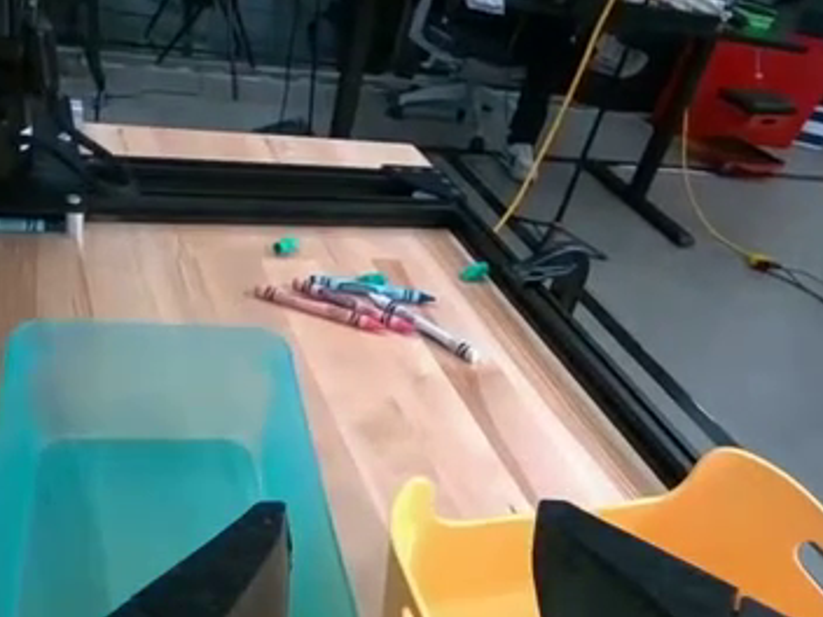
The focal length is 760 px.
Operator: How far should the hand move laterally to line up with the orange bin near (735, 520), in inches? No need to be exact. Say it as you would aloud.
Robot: right: seven inches
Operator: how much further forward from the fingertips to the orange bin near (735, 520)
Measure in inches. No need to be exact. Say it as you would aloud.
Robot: nine inches
